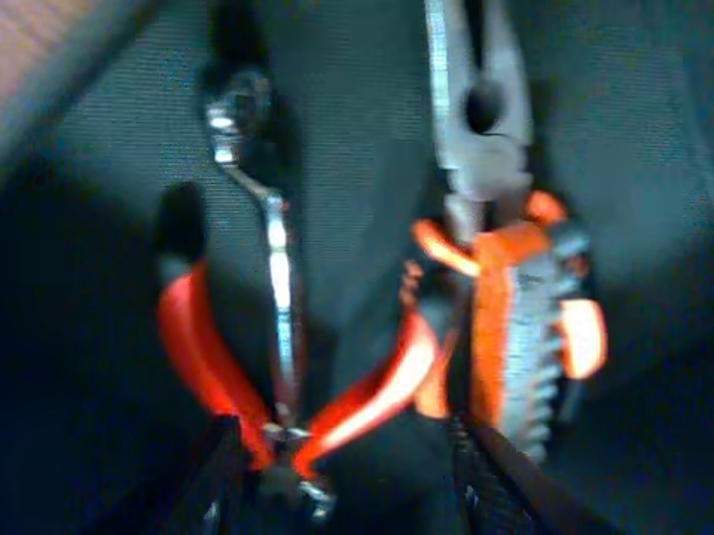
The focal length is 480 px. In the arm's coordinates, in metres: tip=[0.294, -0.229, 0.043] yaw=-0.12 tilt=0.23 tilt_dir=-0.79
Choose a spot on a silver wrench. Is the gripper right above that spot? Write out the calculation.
Silver wrench: at (271, 254)
Going straight down, the gripper lands at: (315, 288)
Offset right in the image ~ -0.011 m
Offset up in the image ~ 0.015 m
Image right, in the arm's axes = (cos(yaw), sin(yaw)) = (cos(-0.12), sin(-0.12)) = (0.993, -0.120)
Image up, in the arm's axes = (-sin(yaw), cos(yaw)) = (0.120, 0.993)
Move = offset right * image right + offset up * image up = -0.011 * (0.993, -0.120) + 0.015 * (0.120, 0.993) = (-0.009, 0.016) m
Goal = tip + move = (0.294, -0.229) + (-0.009, 0.016) = (0.285, -0.213) m
Length of the move = sqrt((-0.009)**2 + 0.016**2) = 0.018 m
Lined up (within 0.02 m)? 0.018 < 0.02, so yes
